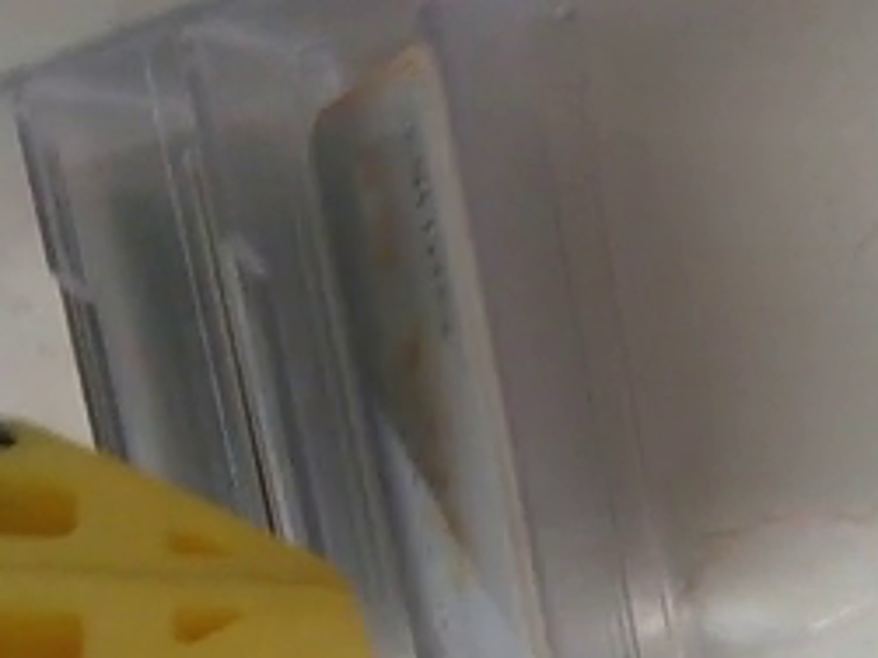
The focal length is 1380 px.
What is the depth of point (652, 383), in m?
0.18
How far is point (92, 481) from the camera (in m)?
0.12
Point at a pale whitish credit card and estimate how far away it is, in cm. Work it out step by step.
Pixel: (386, 169)
Edge pixels: (374, 436), (502, 412)
Apparent size = √((502 - 374)² + (436 - 412)²) = 130 px
Real size ≈ 1.4 cm
Distance from the camera = focal length × real size / apparent size = 1380 × 1.4 / 130 = 14.9 cm
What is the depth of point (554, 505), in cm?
16.1
